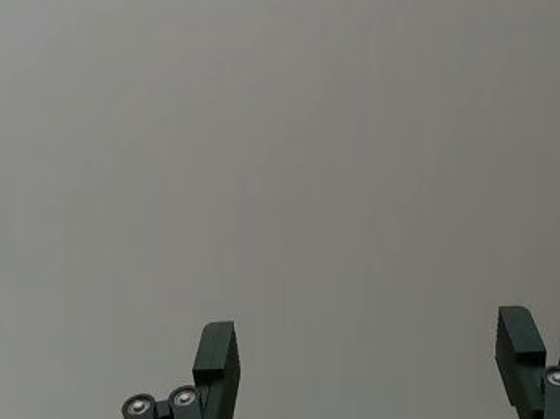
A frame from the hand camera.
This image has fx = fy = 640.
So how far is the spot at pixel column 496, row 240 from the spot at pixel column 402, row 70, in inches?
3.6 inches

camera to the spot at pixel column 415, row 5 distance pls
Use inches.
11.4 inches

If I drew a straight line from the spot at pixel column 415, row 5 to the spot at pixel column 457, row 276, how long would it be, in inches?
5.2 inches

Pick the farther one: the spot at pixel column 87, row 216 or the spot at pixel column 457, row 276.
the spot at pixel column 87, row 216

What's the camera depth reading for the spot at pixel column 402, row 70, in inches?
11.6 inches

